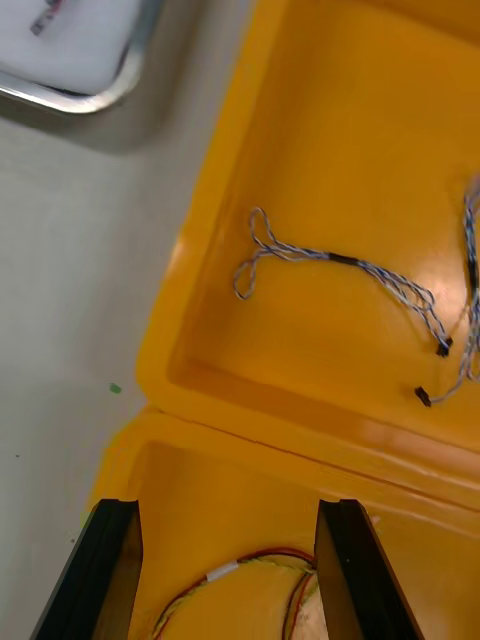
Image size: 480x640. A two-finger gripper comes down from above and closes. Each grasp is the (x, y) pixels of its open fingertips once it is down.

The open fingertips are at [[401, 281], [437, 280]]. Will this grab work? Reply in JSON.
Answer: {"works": false, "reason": "misses"}

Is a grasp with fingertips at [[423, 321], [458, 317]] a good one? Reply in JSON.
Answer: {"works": false, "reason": "misses"}

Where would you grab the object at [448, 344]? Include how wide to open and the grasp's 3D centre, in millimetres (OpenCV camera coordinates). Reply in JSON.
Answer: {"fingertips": [[421, 346], [463, 337]], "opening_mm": 31, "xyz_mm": [145, 15, 270]}

